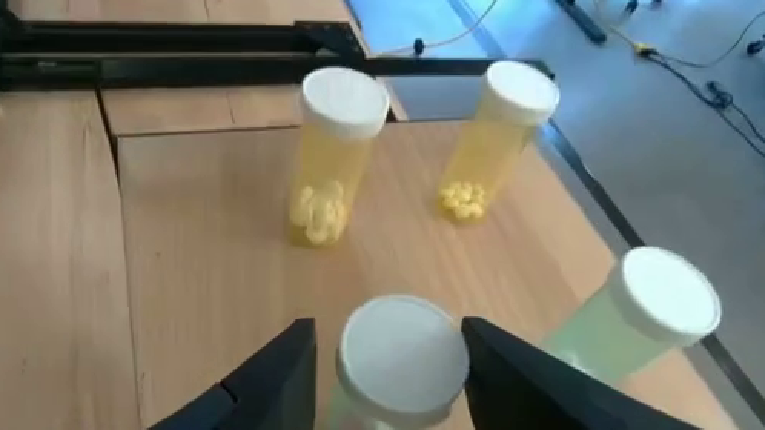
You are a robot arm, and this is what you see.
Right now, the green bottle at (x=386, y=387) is 0.7in from the gripper tips.
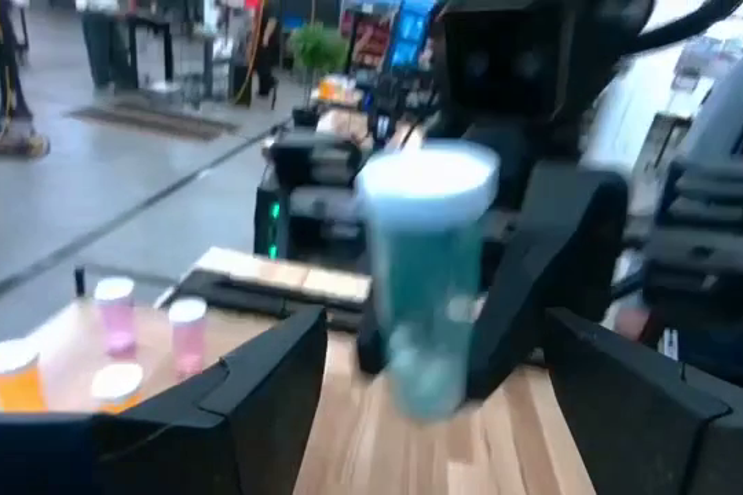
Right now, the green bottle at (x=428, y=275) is 0.8in from the gripper tips.
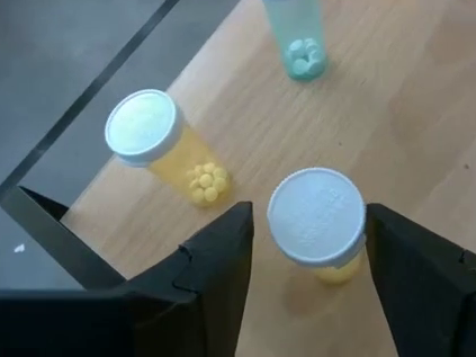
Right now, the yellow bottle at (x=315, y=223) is 0.6in from the gripper tips.
